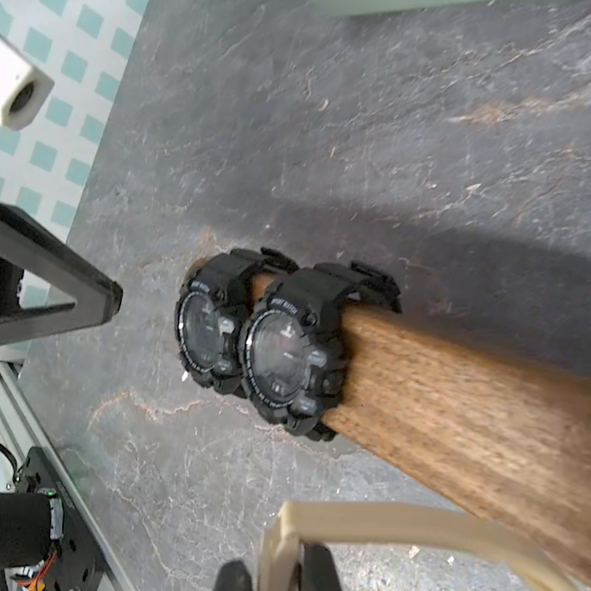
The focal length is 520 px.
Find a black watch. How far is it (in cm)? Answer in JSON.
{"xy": [294, 356], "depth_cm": 21.5}
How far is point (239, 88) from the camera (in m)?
0.469
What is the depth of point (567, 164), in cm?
25.1
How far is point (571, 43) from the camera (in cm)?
26.2
